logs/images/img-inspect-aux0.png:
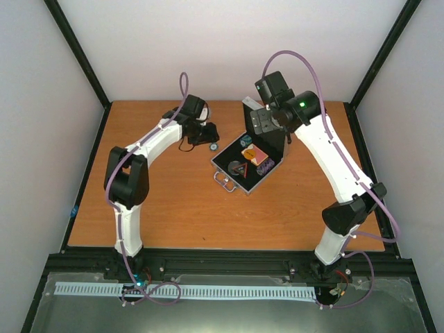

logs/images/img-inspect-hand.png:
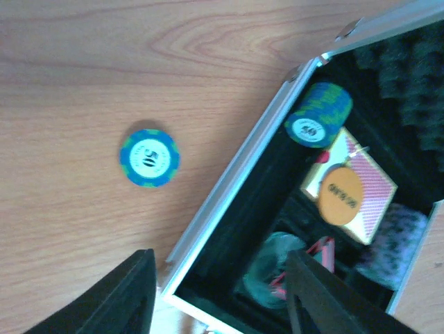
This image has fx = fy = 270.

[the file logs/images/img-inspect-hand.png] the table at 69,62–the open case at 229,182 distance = 12.8cm
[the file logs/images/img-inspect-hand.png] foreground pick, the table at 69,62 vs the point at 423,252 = the table at 69,62
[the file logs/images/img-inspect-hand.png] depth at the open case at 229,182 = 18.8cm
